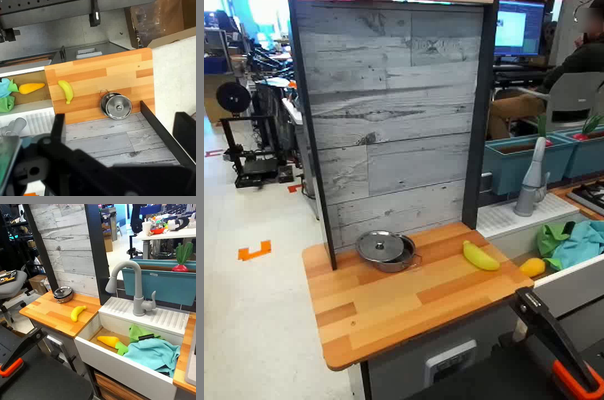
From the camera's point of view, is the table at [86, 77] or the point at [31, 153] farther away? Of the point at [31, 153] and the table at [86, 77], the camera is farther from the table at [86, 77].
Q: distance between the banana at [66, 91] and the table at [86, 77], in centimetres? Roughly is fine. The distance from the banana at [66, 91] to the table at [86, 77] is 9 cm.
Depth check: which is nearer the camera, the point at [86, 24] or the point at [98, 152]? Between the point at [86, 24] and the point at [98, 152], the lens is nearest to the point at [98, 152].
ok so the point at [74, 161] and the lid at [119, 107], which one is further away from the camera in this shot Between the point at [74, 161] and the lid at [119, 107], the more distant from the lens is the lid at [119, 107].
